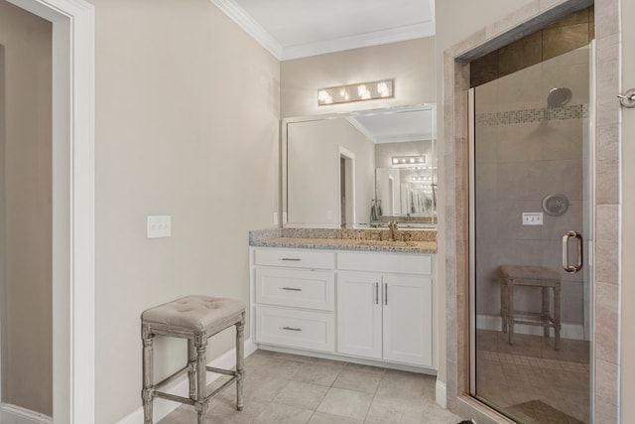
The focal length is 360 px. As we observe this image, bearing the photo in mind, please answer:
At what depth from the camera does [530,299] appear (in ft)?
6.07

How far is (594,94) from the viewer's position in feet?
4.57

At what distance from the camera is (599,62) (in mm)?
1345

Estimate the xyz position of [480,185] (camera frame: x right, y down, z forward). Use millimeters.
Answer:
(926, -152, 2043)

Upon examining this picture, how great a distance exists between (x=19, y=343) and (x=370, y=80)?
3040 mm

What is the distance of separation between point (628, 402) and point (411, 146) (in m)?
2.21

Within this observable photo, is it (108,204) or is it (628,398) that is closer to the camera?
(628,398)

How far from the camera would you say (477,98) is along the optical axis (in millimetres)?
2039

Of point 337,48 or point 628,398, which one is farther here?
point 337,48

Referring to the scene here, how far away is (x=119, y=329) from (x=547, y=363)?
2.12m

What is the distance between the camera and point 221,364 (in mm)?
2539

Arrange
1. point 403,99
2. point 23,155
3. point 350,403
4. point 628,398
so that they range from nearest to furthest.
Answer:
point 628,398
point 23,155
point 350,403
point 403,99

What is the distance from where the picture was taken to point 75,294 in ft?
5.19

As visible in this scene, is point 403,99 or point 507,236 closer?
point 507,236

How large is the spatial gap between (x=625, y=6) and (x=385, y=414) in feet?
7.15

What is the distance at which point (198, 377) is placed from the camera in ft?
5.82

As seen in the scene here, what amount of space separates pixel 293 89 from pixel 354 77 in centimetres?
60

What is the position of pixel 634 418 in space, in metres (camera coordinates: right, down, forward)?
(1.10, 0.72, 1.25)

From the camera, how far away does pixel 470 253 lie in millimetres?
2086

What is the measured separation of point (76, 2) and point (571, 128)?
2.26m

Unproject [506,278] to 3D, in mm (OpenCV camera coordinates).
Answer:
(1027, 361, 1957)

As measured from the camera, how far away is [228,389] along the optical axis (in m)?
2.38

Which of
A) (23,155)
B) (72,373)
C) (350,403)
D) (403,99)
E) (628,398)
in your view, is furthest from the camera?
(403,99)
